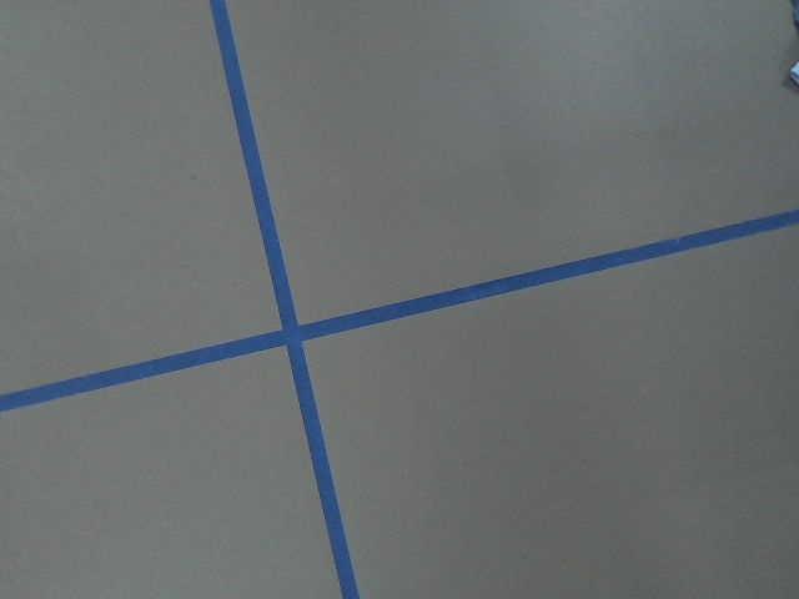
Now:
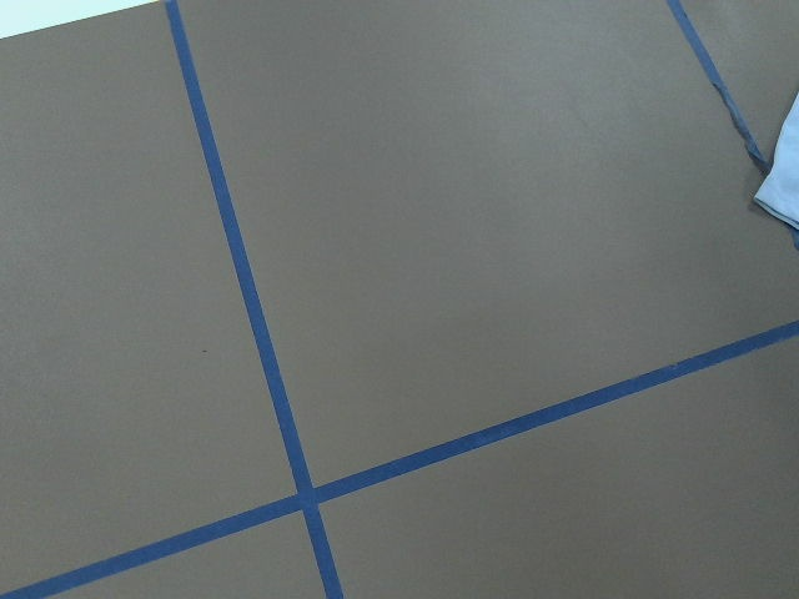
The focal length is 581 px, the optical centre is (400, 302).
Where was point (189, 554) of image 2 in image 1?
[171, 377]
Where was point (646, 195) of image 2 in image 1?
[677, 56]
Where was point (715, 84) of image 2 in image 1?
out of view
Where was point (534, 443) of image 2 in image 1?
[524, 303]
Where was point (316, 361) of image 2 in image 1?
[309, 199]
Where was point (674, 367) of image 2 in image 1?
[677, 241]
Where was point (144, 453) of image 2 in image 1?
[128, 276]
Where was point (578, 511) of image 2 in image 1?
[559, 371]
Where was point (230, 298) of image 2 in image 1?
[222, 125]
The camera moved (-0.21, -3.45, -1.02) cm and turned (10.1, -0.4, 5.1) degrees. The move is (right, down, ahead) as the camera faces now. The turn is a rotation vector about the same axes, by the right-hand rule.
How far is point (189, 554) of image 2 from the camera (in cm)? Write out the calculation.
In image 1: (171, 377)
Lens distortion: small
Corrected for the turn = (171, 377) rotated by (-10.1, 0.4, -5.1) degrees = (179, 505)
Shift in y = 505 − 554 = -49 px
Pixels from centre = 505 − 302 = 203 px
Depth = (focal length × move down − pixels from centre × move ahead) ÷ shift = (581 × (-3.45) − 203 × (-1.02)) ÷ (-49) = (-2004.45 − (-207.06)) ÷ (-49) = -1797.39 ÷ (-49) = 36.7 cm
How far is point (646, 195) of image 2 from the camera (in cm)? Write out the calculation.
In image 1: (677, 56)
Lens distortion: small
Corrected for the turn = (677, 56) rotated by (-10.1, 0.4, -5.1) degrees = (648, 147)
Shift in y = 147 − 195 = -48 px
Pixels from centre = 147 − 302 = -155 px
Depth = (focal length × move down − pixels from centre × move ahead) ÷ shift = (581 × (-3.45) − (-155) × (-1.02)) ÷ (-48) = (-2004.45 − 158.1) ÷ (-48) = -2162.55 ÷ (-48) = 45.1 cm
